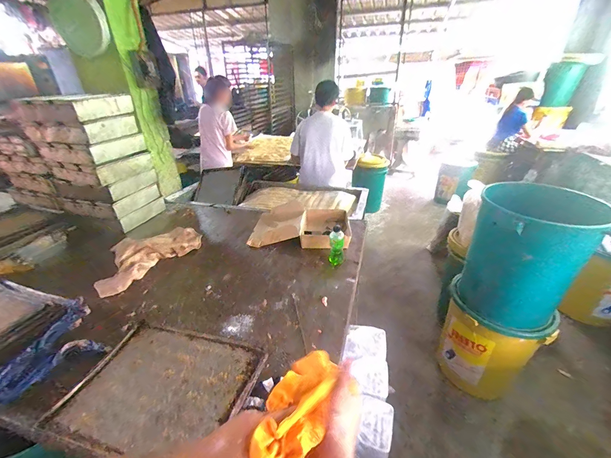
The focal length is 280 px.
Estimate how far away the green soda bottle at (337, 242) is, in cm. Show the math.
Opposite edges: (337, 224), (335, 266)
True size: about 17.4 cm
Apparent size = sqrt((337 - 335)^2 + (266 - 224)^2) = 42 px
Depth = focal length * true size / apparent size = 280 * 17.4 / 42 = 116.0 cm
